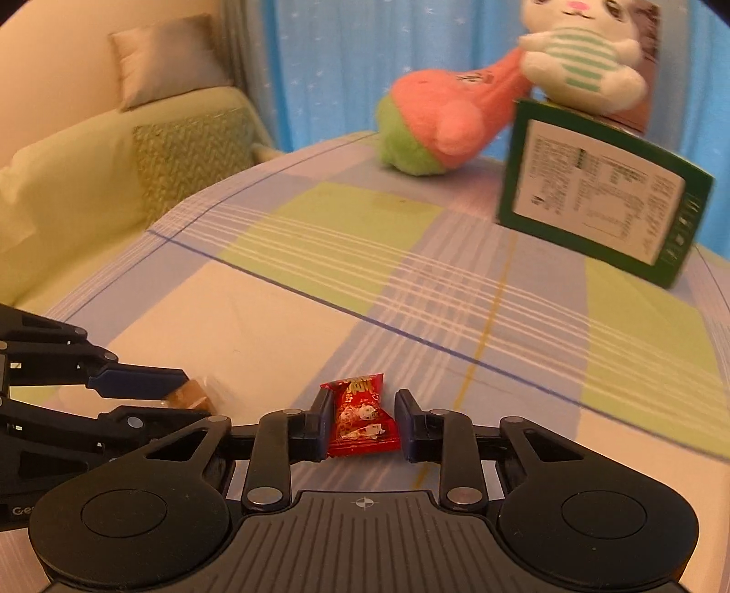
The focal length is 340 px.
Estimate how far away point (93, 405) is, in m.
0.16
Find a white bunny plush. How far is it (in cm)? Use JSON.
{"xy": [566, 66], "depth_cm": 19.8}
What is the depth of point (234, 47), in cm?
96.0
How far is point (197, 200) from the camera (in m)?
0.36
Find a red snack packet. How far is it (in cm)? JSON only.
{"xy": [363, 429], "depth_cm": 13.1}
